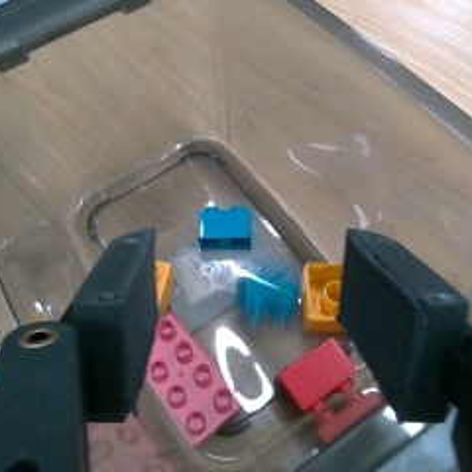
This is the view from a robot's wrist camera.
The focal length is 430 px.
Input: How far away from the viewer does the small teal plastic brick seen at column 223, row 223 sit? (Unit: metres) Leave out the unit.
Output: 0.260
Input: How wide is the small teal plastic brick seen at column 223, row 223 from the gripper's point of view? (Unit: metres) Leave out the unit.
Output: 0.031
